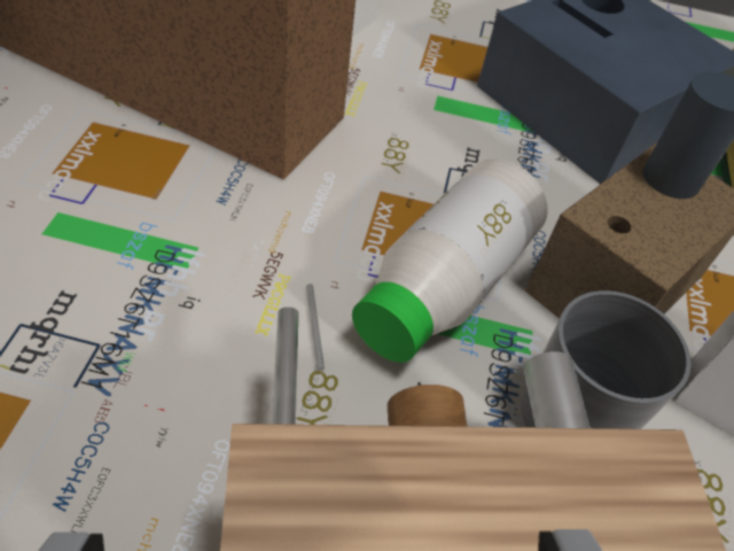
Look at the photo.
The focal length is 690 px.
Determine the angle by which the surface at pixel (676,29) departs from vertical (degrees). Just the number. 90
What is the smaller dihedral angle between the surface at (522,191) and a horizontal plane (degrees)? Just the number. 25
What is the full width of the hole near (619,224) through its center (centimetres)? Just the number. 1.0
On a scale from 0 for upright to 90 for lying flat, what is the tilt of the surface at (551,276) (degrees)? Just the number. 0
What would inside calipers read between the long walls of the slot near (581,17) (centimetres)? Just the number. 0.8
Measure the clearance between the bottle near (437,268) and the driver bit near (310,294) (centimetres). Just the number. 1.7
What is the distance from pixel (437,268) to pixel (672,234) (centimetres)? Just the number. 9.7
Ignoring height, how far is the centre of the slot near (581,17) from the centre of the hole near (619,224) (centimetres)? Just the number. 16.2
